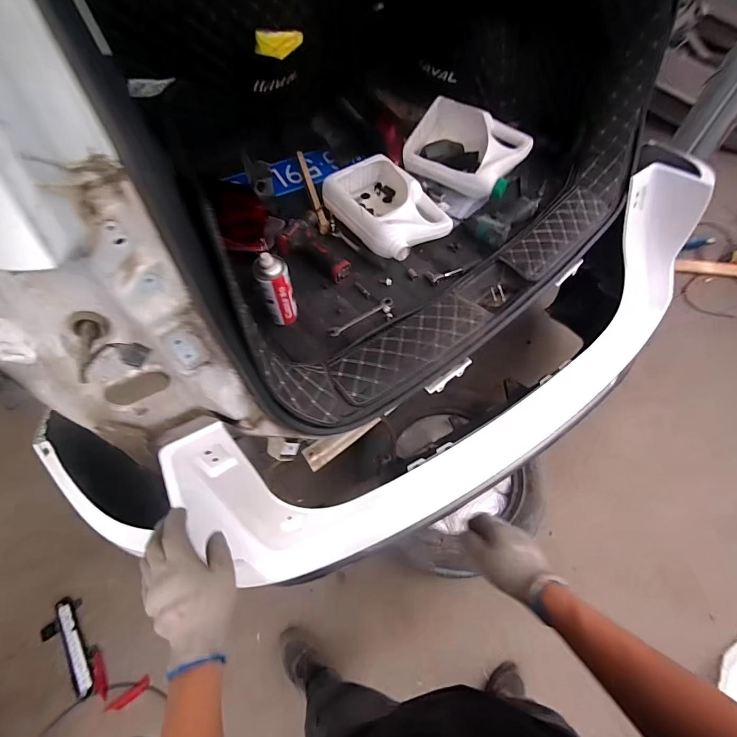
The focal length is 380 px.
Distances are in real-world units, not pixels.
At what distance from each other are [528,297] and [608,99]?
1.882ft

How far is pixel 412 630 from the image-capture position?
119.5 centimetres

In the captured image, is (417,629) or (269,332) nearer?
(269,332)

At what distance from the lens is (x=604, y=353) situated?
1.083 m

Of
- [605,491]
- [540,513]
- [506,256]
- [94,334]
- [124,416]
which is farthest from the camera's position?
[605,491]

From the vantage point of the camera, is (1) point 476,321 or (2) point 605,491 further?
(2) point 605,491

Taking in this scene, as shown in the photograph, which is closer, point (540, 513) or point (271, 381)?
point (271, 381)

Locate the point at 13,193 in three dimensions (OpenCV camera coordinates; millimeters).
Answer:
(-258, -127, 276)

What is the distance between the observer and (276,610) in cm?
121.4

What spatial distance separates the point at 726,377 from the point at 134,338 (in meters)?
2.069

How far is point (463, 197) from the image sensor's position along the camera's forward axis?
1049 mm

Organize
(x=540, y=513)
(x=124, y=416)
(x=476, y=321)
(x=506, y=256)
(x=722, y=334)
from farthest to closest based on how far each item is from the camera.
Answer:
1. (x=722, y=334)
2. (x=540, y=513)
3. (x=506, y=256)
4. (x=476, y=321)
5. (x=124, y=416)

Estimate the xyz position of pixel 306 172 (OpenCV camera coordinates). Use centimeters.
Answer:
(-17.6, -55.6, 107.5)

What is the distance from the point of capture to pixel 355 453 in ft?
4.027

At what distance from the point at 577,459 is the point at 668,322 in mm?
808

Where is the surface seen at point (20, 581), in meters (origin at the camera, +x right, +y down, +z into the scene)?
(-1.237, 0.756, 1.349)

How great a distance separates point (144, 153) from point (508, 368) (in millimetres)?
1653

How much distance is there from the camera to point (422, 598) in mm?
1220

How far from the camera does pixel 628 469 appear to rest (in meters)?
1.344

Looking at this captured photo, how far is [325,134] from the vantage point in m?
1.039

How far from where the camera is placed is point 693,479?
4.314 feet

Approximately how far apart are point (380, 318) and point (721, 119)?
213.6 centimetres

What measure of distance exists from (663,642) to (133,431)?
159.4cm
